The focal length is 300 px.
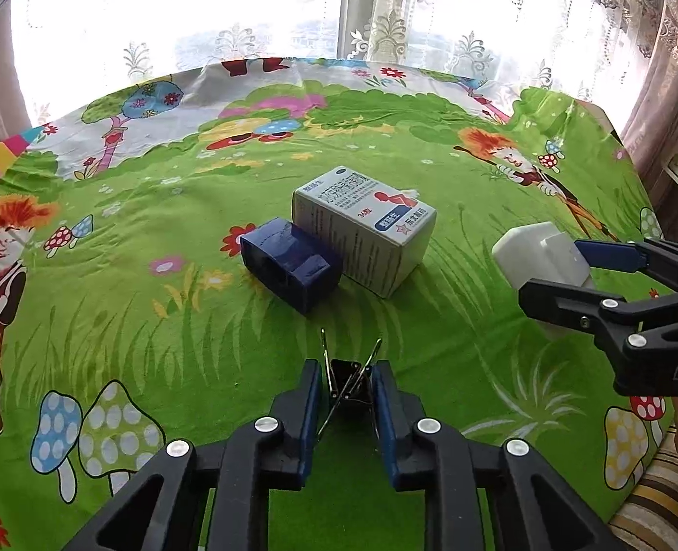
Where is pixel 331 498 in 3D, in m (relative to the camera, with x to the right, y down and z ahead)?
(-0.003, 0.087, 0.093)

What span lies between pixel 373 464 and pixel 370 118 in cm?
36.6

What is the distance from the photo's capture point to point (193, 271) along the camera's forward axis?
0.531ft

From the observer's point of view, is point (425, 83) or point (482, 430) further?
point (425, 83)

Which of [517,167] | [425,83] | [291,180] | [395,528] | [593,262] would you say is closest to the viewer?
[395,528]

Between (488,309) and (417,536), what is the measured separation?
12.7 centimetres

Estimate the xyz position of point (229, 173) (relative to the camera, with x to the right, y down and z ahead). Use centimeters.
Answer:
(-9.6, -9.0, 23.6)

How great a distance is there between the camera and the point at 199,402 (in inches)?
4.45

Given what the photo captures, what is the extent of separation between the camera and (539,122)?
13.70 inches

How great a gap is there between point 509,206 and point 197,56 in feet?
1.656

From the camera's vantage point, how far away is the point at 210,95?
1.148 feet

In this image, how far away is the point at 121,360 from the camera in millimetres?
120

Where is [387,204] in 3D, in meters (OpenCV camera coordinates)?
(0.024, -0.036, 0.147)

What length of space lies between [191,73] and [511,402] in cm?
54.7

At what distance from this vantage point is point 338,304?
0.153m

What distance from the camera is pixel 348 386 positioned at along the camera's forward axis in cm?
11.3

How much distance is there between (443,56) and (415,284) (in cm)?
55.3

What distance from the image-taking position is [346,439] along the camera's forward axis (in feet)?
0.360

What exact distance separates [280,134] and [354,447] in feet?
1.005

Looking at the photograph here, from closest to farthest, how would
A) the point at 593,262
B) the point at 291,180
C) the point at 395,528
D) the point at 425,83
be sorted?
the point at 395,528 < the point at 593,262 < the point at 291,180 < the point at 425,83

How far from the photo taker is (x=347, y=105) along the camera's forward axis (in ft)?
1.165

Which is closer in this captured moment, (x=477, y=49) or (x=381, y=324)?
(x=381, y=324)
